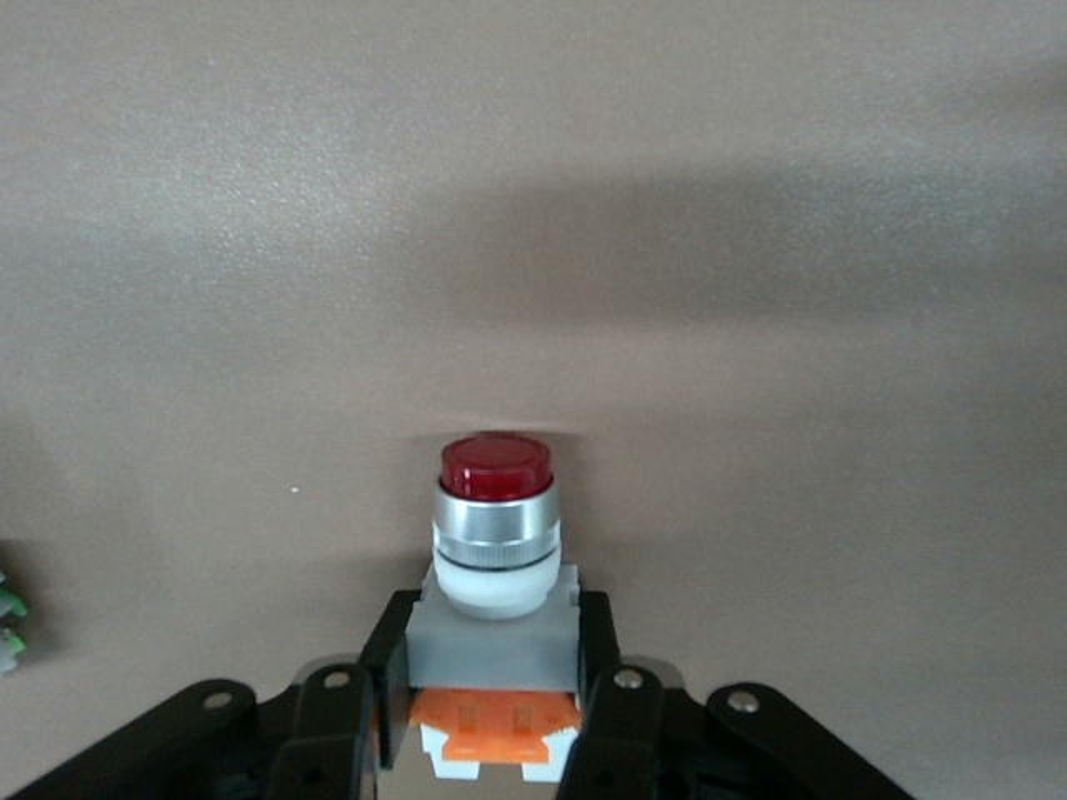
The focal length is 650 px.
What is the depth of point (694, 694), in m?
0.171
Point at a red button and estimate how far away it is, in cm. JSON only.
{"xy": [495, 472], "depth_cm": 13.1}
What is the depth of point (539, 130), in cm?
13.3
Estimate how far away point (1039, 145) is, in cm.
13.2
